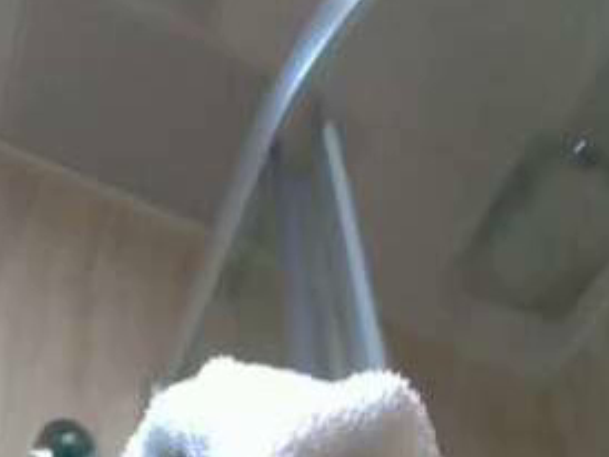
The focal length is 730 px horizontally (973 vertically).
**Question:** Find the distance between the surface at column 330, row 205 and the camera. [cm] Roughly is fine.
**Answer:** about 79 cm

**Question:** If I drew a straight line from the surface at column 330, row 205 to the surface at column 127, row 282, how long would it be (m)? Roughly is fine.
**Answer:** about 0.61 m

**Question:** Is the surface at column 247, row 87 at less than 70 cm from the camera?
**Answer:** no

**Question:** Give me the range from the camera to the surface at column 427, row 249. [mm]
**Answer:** about 1219 mm

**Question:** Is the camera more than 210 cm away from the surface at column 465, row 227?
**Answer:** no

